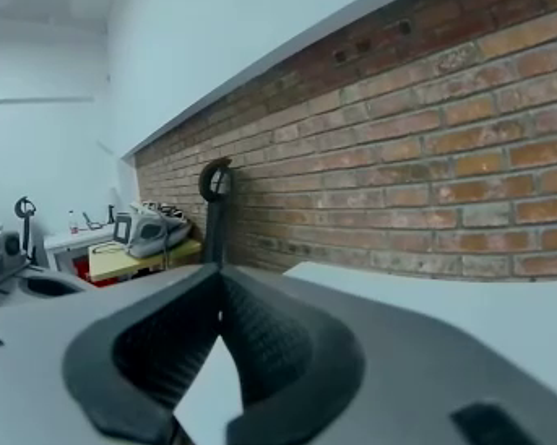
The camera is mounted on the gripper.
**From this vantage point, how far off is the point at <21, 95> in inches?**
About 48.8 in.

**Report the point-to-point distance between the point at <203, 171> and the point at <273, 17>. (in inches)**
About 20.5 in.

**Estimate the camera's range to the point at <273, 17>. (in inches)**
About 20.1 in.

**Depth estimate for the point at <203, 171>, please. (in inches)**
About 30.0 in.

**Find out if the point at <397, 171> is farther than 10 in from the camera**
Yep.

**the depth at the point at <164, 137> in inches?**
About 57.0 in.

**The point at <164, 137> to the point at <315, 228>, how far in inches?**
About 48.0 in.

